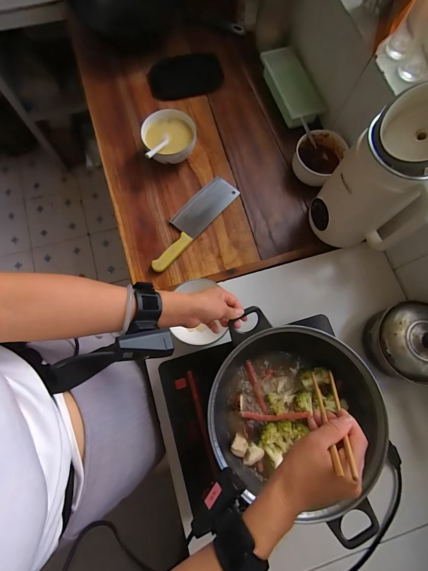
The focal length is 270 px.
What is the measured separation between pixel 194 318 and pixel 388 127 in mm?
441

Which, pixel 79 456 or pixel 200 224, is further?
pixel 200 224

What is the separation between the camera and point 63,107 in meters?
1.25

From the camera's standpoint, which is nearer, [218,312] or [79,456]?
[79,456]

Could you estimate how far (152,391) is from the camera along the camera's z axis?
577 mm

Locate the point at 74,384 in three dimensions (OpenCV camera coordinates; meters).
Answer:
(-0.174, 0.123, 0.342)

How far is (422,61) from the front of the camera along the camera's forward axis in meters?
0.51

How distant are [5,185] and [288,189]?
5.457ft

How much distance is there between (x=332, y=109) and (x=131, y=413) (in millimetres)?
821

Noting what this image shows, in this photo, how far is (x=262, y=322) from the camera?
0.46m

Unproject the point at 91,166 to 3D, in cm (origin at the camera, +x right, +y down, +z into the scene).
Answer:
(-70.2, -68.4, 156.8)

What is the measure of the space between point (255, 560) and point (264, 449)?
0.713 feet

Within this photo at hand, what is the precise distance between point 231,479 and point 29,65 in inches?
60.36

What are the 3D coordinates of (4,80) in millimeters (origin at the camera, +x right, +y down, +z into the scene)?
(-860, -843, 1124)

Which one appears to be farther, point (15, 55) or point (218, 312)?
point (15, 55)

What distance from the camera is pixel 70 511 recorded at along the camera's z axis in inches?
11.82

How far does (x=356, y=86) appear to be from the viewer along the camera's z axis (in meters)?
0.61

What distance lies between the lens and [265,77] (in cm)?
74.3

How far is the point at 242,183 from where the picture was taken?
0.73 meters

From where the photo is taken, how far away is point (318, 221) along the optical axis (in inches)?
23.12

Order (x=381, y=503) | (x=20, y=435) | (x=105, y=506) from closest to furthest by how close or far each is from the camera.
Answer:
(x=20, y=435) < (x=105, y=506) < (x=381, y=503)

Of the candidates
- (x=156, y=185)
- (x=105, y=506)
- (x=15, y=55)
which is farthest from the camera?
(x=15, y=55)

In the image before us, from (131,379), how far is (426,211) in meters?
0.57
